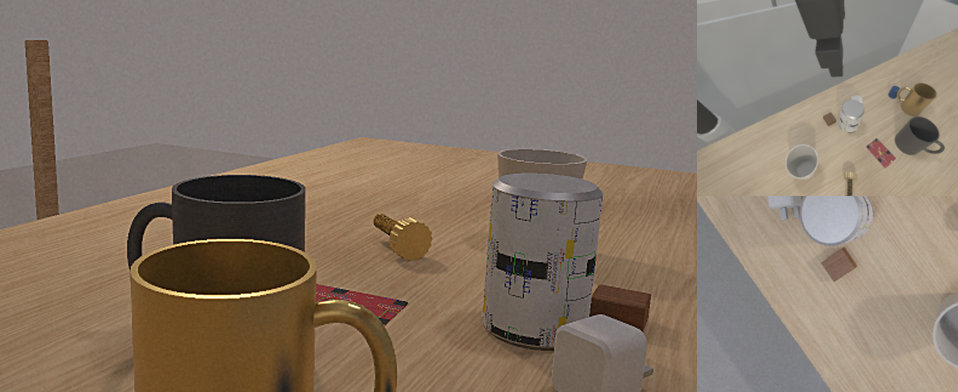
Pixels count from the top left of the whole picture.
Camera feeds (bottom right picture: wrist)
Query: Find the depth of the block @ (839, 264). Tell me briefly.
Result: 45.7 centimetres, roughly.
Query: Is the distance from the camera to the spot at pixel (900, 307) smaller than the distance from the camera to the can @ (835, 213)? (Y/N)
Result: N
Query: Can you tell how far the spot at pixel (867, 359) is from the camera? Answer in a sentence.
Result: The depth is 50.3 centimetres.
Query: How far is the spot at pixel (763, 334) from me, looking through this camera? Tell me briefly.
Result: 103.1 centimetres or so.
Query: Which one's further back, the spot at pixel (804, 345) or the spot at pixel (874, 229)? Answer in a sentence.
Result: It would be the spot at pixel (804, 345).
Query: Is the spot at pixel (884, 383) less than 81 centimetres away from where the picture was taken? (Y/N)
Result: Y
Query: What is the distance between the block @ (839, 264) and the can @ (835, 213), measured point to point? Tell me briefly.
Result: Estimated: 11.5 centimetres.
